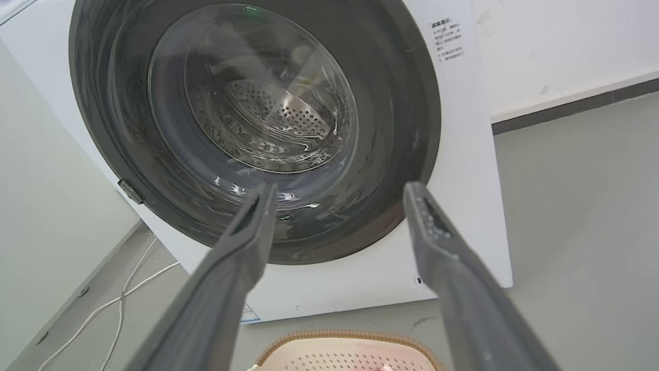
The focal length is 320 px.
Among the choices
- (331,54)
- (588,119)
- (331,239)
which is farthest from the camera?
(588,119)

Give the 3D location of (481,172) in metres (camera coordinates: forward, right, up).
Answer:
(0.457, 0.219, 0.019)

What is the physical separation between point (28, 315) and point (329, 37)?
1.268 meters

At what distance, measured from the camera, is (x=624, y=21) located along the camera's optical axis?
2.653 feet

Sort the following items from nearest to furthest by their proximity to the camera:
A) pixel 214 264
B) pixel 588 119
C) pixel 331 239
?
pixel 214 264 < pixel 331 239 < pixel 588 119

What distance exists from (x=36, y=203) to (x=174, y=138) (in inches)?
37.64

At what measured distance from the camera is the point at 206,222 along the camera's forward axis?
0.546 meters

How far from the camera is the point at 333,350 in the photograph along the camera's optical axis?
1.789 feet

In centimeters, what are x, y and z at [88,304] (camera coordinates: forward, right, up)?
(119.2, -89.7, -44.1)

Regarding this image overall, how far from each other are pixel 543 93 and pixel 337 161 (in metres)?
0.833

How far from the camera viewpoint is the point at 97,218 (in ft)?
4.165

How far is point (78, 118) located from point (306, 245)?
1.340ft

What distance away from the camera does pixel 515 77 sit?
936mm

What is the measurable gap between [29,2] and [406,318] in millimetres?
809

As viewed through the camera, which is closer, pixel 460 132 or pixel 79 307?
pixel 460 132

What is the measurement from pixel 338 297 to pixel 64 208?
1104 millimetres

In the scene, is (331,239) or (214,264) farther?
(331,239)

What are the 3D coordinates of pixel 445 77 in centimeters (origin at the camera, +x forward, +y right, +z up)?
(38.5, 14.2, 13.3)

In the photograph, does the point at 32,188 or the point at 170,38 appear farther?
the point at 32,188

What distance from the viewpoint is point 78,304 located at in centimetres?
116.3

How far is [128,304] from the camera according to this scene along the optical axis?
3.614 ft

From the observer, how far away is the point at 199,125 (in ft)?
1.711

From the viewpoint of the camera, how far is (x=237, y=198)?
0.540m
